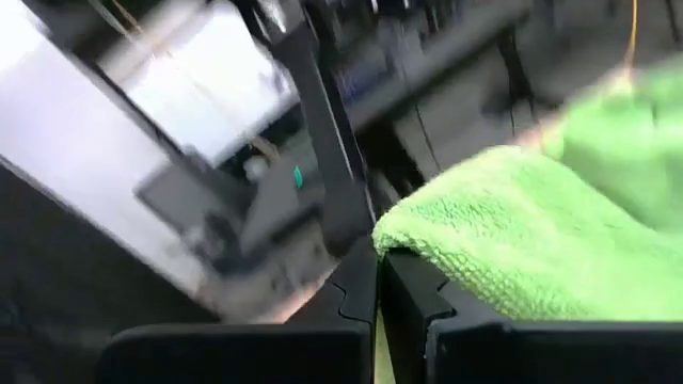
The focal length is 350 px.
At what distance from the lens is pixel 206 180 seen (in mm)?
2287

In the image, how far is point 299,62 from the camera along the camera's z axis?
39.8 cm

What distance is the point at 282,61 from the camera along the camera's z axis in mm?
408

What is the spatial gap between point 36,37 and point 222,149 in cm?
154.0

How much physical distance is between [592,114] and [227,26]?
3042 millimetres

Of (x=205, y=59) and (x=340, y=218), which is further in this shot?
(x=205, y=59)

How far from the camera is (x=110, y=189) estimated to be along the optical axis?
2.60 meters

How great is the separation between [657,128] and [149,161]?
3274 mm

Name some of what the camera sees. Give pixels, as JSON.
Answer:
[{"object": "green towel", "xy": [512, 240]}]

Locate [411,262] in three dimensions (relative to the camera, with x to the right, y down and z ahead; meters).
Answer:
(0.015, 0.017, 0.085)

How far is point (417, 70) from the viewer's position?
2.417 feet

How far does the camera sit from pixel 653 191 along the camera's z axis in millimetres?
293

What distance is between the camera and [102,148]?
267.5 centimetres

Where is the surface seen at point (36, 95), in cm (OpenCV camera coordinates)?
(-224.1, -70.7, 247.2)

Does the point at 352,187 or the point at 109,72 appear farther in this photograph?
the point at 109,72

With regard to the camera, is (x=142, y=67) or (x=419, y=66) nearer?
(x=419, y=66)

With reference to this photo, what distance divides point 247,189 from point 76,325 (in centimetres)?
195.3

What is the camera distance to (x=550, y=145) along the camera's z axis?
1.382 ft
